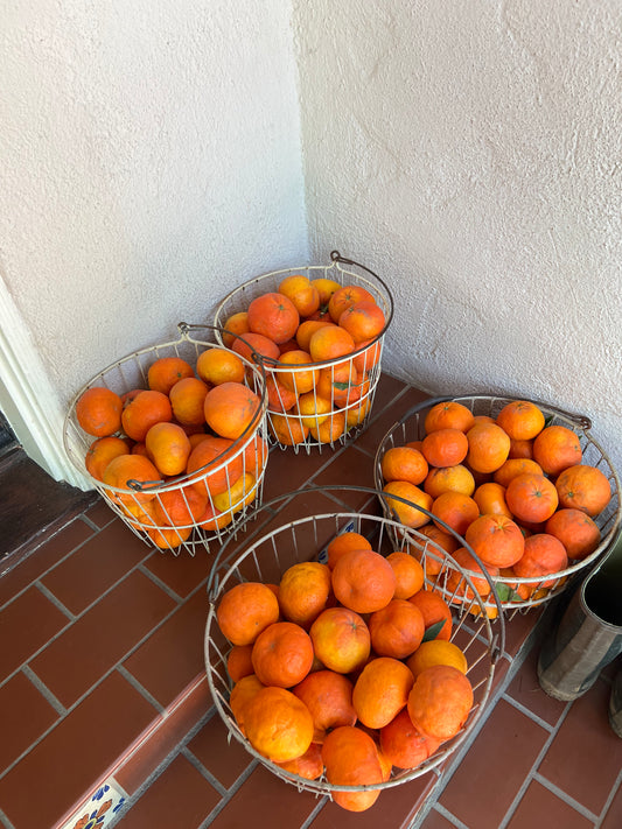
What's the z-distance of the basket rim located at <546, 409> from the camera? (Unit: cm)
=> 90.6 centimetres
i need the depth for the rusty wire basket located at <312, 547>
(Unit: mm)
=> 871 millimetres
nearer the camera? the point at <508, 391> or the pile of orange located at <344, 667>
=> the pile of orange located at <344, 667>
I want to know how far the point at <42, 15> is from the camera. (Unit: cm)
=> 68.1 centimetres
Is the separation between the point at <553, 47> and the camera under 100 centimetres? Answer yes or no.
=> yes
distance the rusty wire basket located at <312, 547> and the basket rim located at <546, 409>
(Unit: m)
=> 0.361 metres
